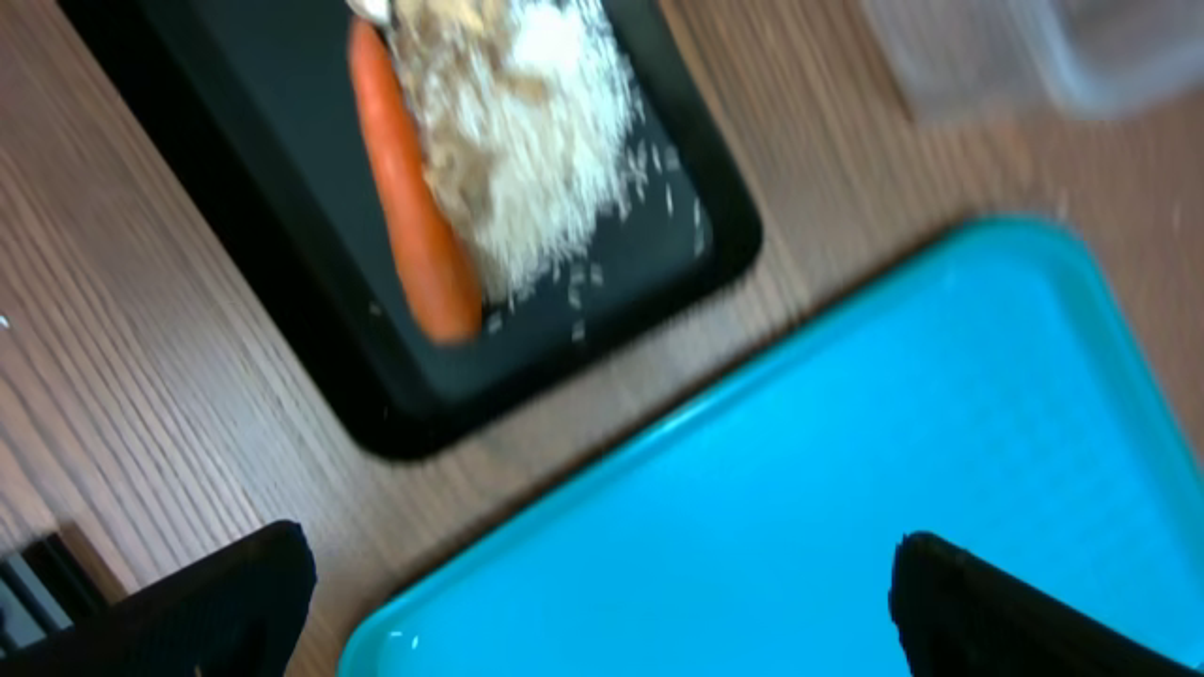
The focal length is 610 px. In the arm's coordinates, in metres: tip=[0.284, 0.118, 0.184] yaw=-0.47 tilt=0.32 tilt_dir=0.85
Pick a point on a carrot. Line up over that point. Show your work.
Carrot: at (437, 273)
Going straight down, the gripper lands at: (568, 355)
Offset right in the image ≈ -0.053 m
Offset up in the image ≈ 0.037 m
Image right, in the arm's axes = (cos(yaw), sin(yaw)) = (cos(-0.47), sin(-0.47)) = (0.892, -0.453)
Image up, in the arm's axes = (-sin(yaw), cos(yaw)) = (0.453, 0.892)
Move = offset right * image right + offset up * image up = -0.053 * (0.892, -0.453) + 0.037 * (0.453, 0.892) = (-0.031, 0.057) m
Target = tip + move = (0.284, 0.118) + (-0.031, 0.057) = (0.253, 0.175) m
Length of the move = sqrt((-0.031)^2 + 0.057^2) = 0.065 m
Already lined up (within 0.02 m)? 0.065 >= 0.02, so no
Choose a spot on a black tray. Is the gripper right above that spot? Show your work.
Black tray: at (222, 66)
Going straight down, the gripper lands at: (568, 355)
Offset right in the image ≈ -0.146 m
Offset up in the image ≈ 0.122 m
Image right, in the arm's axes = (cos(yaw), sin(yaw)) = (cos(-0.47), sin(-0.47)) = (0.892, -0.453)
Image up, in the arm's axes = (-sin(yaw), cos(yaw)) = (0.453, 0.892)
Move = offset right * image right + offset up * image up = -0.146 * (0.892, -0.453) + 0.122 * (0.453, 0.892) = (-0.075, 0.175) m
Target = tip + move = (0.284, 0.118) + (-0.075, 0.175) = (0.209, 0.293) m
Length of the move = sqrt((-0.075)^2 + 0.175^2) = 0.190 m
Lined up (within 0.02 m)? 0.190 >= 0.02, so no
